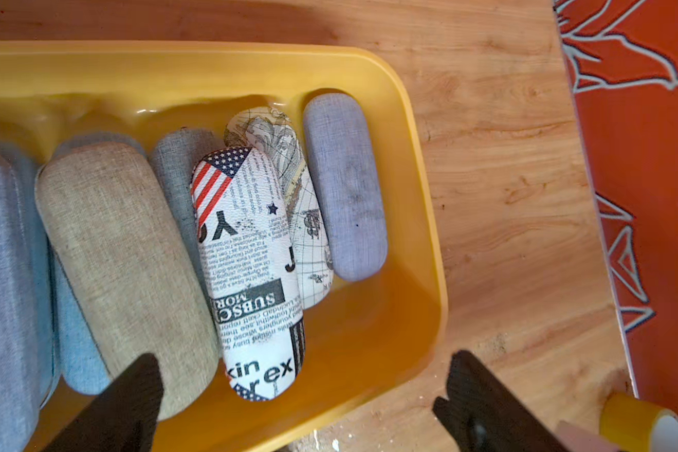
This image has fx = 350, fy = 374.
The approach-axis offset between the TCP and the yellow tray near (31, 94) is 0.161m.
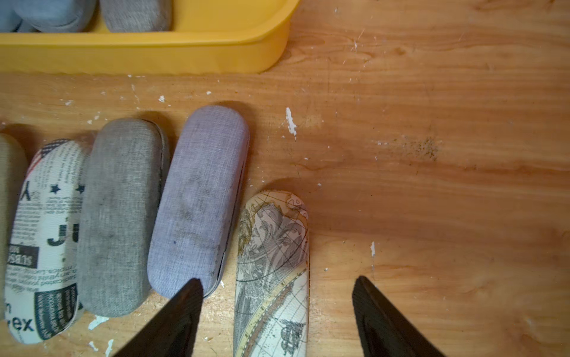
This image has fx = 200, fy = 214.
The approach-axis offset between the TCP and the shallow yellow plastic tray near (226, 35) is 0.109m.
